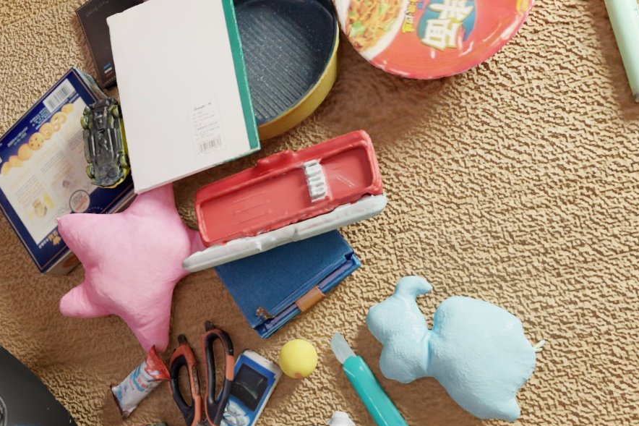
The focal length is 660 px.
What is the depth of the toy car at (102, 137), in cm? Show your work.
Edges: (98, 100), (111, 188)
Real size ≈ 9.8 cm
Size in pixels = √((111 - 98)² + (188 - 100)²) = 89 px
Distance from the camera = focal length · real size / size in pixels = 660 · 9.8 / 89 = 72.7 cm
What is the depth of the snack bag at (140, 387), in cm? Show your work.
Edges: (116, 403), (163, 361)
Real size ≈ 6.9 cm
Size in pixels = √((163 - 116)² + (403 - 361)²) = 63 px
Distance from the camera = focal length · real size / size in pixels = 660 · 6.9 / 63 = 72.3 cm
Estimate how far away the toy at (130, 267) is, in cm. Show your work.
Edges: (161, 186), (161, 352)
Real size ≈ 18.2 cm
Size in pixels = 352 - 186 = 166 px
Distance from the camera = focal length · real size / size in pixels = 660 · 18.2 / 166 = 72.4 cm
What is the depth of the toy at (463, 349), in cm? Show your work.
Edges: (369, 309), (528, 378)
Real size ≈ 16.7 cm
Size in pixels = √((528 - 369)² + (378 - 309)²) = 173 px
Distance from the camera = focal length · real size / size in pixels = 660 · 16.7 / 173 = 63.7 cm
